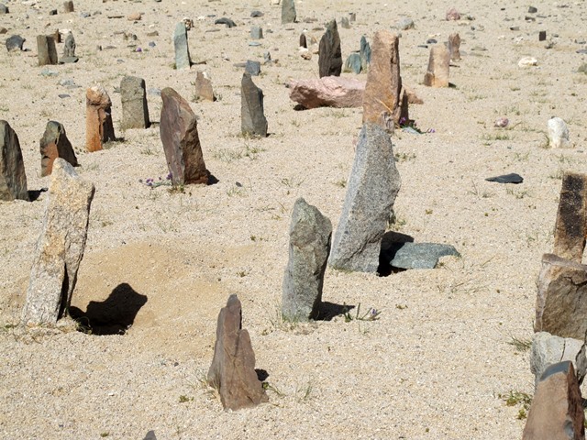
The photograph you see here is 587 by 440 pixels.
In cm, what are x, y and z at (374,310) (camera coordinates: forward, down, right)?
(595, 68, 61)

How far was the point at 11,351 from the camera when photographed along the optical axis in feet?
18.1

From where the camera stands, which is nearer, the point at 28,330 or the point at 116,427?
the point at 116,427

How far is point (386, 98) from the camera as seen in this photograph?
11.2 metres

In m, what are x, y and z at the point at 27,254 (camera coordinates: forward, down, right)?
(7.26, 0.31, -2.44)

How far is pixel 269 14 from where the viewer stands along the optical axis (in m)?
23.5

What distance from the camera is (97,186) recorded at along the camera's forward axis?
9219 millimetres

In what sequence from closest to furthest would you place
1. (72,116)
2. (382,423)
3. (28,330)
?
(382,423) < (28,330) < (72,116)

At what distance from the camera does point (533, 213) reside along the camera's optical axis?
8297 millimetres

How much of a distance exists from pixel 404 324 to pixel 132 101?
7.29 meters

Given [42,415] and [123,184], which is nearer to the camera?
[42,415]

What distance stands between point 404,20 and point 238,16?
491 centimetres

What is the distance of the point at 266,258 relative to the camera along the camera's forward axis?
7.07m

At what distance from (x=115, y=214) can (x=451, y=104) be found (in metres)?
6.79

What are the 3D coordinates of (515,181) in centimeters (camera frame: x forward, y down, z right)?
(923, -45, 258)

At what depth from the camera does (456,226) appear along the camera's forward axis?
25.7 feet

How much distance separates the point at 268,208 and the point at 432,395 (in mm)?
3904

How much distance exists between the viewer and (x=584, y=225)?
6.36 m

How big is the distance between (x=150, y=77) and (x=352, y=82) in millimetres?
4459

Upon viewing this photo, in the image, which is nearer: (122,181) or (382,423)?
(382,423)

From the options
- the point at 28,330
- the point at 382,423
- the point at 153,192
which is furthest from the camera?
the point at 153,192

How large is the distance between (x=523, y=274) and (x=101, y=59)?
42.1 feet

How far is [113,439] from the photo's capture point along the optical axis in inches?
178
